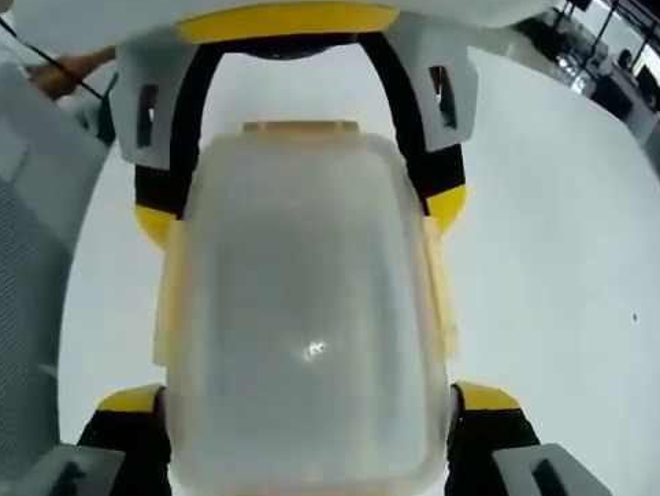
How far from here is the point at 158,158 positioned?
3.46 inches

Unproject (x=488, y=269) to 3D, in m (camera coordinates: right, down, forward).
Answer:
(0.124, 0.016, 0.203)

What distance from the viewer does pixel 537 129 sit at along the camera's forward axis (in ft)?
0.994

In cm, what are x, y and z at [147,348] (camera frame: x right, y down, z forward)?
(-11.9, 6.7, 15.4)

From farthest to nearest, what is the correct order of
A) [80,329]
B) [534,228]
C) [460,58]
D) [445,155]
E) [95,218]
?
1. [534,228]
2. [95,218]
3. [80,329]
4. [445,155]
5. [460,58]

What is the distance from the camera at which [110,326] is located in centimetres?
15.5

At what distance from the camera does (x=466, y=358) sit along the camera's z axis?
0.173 m

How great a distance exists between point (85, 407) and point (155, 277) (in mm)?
118

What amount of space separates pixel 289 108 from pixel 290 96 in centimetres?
2.1

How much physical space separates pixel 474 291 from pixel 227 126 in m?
0.250

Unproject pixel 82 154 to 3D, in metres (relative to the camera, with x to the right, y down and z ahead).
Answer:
(-0.240, -0.095, 0.196)

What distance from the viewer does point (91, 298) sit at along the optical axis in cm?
16.1

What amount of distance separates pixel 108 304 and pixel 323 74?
31.0cm

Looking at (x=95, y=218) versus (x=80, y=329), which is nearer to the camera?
(x=80, y=329)

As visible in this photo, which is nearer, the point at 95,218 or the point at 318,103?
the point at 95,218

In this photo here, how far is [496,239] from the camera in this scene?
215 mm

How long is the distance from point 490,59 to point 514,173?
314mm

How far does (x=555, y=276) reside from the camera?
8.19 inches

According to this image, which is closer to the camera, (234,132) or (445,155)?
(445,155)

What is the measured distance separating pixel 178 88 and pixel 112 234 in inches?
6.91

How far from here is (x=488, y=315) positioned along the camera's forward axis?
187 mm

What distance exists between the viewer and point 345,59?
307 millimetres

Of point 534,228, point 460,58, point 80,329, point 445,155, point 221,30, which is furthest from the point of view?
point 534,228
